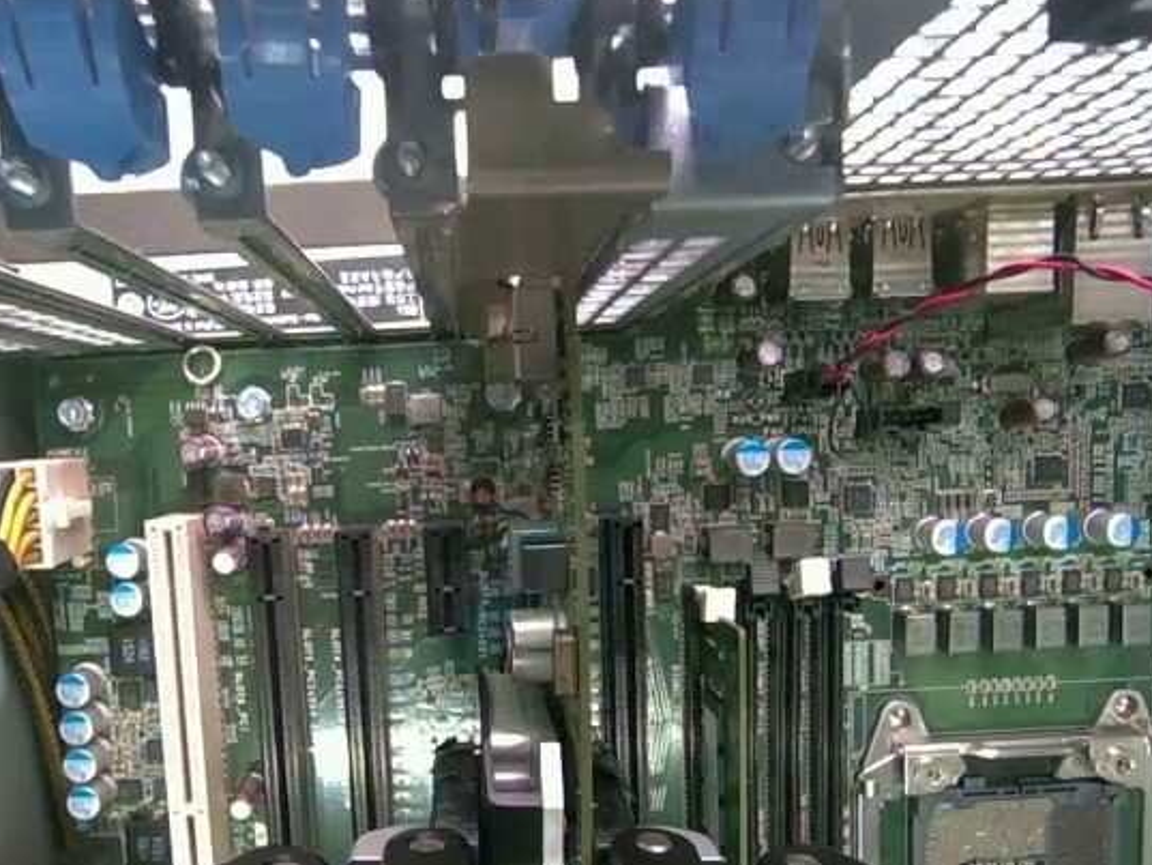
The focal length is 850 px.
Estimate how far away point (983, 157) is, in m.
0.141
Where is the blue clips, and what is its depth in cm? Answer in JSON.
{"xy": [284, 84], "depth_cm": 7.5}
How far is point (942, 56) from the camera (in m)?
0.101
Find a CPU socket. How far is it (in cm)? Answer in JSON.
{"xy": [1020, 833], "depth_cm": 20.5}
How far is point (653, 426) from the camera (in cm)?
19.8
